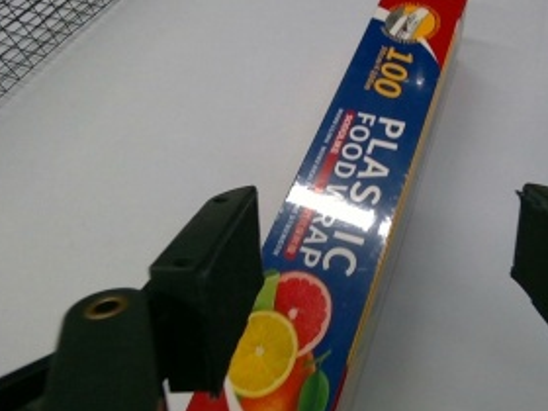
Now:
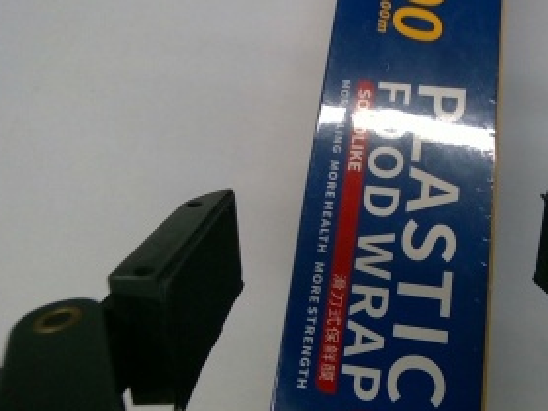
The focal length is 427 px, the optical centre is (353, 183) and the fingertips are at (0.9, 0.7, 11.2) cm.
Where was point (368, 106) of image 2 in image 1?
[349, 123]
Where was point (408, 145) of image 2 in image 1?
[366, 145]
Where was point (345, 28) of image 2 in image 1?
[347, 84]
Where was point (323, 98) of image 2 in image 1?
[326, 115]
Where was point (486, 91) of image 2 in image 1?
[417, 124]
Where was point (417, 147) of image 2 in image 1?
[371, 147]
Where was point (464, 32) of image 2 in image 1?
[412, 95]
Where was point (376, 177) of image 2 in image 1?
[345, 157]
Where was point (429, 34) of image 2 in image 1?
[392, 93]
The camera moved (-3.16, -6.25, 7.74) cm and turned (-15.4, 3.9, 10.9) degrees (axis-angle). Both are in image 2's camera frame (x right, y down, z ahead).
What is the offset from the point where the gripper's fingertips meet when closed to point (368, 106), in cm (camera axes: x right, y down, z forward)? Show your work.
Match in image 1: (349, 123)
Lens distortion: small
Corrected for the turn = (349, 123) rotated by (15.4, -3.9, -10.9) degrees = (295, 3)
Disparity in y = 3 - 106 = -103 px
Pixels from centre = 3 - 183 = -180 px
Depth = (focal length * move down - pixels from centre * move ahead) / disparity = (427 * (-6.25) - (-180) * 7.74) / (-103) = (-2668.75 - (-1393.2)) / (-103) = -1275.55 / (-103) = 12.4 cm
Right of the camera = (x - centre x) * depth / focal length = (368 - 353) * 12.4 / 427 = 0.4 cm
Down from the camera = (y - centre y) * depth / focal length = (106 - 183) * 12.4 / 427 = -2.2 cm
From the fingertips = (right, down, depth) - fingertips = (0.4, -2.2, 12.4) - (0.9, 0.7, 11.2) = (-0.5, -2.9, 1.2) cm
Would closing now pinch that exact spot? no
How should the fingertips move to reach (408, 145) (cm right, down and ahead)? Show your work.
Match in image 1: (366, 145)
Lens distortion: small
Corrected for the turn = (366, 145) rotated by (15.4, -3.9, -10.9) degrees = (317, 25)
Disparity in y = 25 - 145 = -120 px
Pixels from centre = 25 - 183 = -158 px
Depth = (focal length * move down - pixels from centre * move ahead) / disparity = (427 * (-6.25) - (-158) * 7.74) / (-120) = (-2668.75 - (-1222.92)) / (-120) = -1445.83 / (-120) = 12.0 cm
Right of the camera = (x - centre x) * depth / focal length = (408 - 353) * 12.0 / 427 = 1.5 cm
Down from the camera = (y - centre y) * depth / focal length = (145 - 183) * 12.0 / 427 = -1.1 cm
From the fingertips = (right, down, depth) - fingertips = (1.5, -1.1, 12.0) - (0.9, 0.7, 11.2) = (0.6, -1.8, 0.8) cm
Would closing now pinch that exact spot? maybe
